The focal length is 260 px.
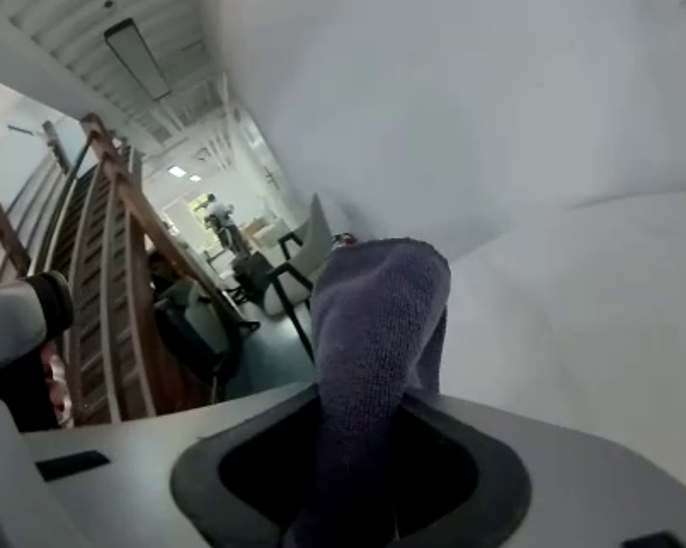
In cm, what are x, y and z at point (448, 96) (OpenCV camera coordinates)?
(22.0, -37.4, 44.9)

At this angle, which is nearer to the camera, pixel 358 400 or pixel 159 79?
pixel 358 400

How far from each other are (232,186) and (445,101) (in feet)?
14.425

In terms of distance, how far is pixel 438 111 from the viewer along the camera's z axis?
1.641 ft

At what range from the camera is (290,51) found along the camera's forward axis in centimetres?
85.0

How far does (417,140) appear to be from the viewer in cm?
62.6

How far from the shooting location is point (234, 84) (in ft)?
6.286

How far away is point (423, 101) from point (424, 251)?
1.922 feet

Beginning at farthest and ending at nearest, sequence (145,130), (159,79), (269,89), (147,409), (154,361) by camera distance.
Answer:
(145,130) > (159,79) > (269,89) > (154,361) > (147,409)

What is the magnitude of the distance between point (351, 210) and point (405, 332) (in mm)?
1364

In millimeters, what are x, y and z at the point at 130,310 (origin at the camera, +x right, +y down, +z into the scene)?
(-1246, 224, 1279)

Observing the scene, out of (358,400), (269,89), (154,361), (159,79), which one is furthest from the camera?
(159,79)

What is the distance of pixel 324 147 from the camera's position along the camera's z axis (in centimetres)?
119.8

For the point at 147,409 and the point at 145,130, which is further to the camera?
the point at 145,130

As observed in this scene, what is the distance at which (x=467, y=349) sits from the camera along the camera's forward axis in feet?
0.661

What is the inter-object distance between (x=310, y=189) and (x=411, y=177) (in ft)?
4.133

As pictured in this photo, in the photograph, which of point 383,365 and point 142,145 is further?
point 142,145

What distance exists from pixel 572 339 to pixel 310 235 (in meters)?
1.059

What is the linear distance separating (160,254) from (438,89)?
99.28 inches

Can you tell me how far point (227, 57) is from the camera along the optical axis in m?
1.586

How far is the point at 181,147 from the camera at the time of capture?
3414 mm

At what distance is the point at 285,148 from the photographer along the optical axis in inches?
70.54

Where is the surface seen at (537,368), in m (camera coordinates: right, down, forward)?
(0.140, 0.070, 0.154)
